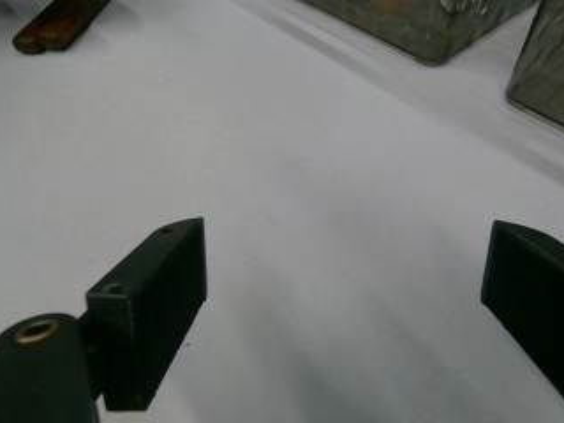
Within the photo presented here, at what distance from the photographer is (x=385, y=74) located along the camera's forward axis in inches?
8.09

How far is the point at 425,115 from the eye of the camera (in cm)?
18.3

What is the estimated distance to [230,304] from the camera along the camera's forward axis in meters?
0.138

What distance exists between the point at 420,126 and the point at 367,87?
3.9 cm

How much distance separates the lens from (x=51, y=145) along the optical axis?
0.203 metres

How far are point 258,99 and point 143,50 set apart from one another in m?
0.098

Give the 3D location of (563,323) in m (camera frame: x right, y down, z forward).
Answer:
(0.054, 0.021, 0.069)

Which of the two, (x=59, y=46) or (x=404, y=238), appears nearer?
(x=404, y=238)

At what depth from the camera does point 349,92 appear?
199 millimetres

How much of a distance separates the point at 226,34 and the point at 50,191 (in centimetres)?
14.3

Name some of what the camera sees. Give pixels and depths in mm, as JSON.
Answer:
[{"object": "wooden handle", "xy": [57, 25], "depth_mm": 259}]

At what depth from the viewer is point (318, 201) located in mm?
160

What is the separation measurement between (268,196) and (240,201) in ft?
0.040

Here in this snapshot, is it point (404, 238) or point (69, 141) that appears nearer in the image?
point (404, 238)

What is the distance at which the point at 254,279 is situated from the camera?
0.467 ft

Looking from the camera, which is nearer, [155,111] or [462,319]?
[462,319]

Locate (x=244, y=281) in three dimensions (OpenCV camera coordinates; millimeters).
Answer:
(-14, 26, 143)

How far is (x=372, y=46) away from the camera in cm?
22.2
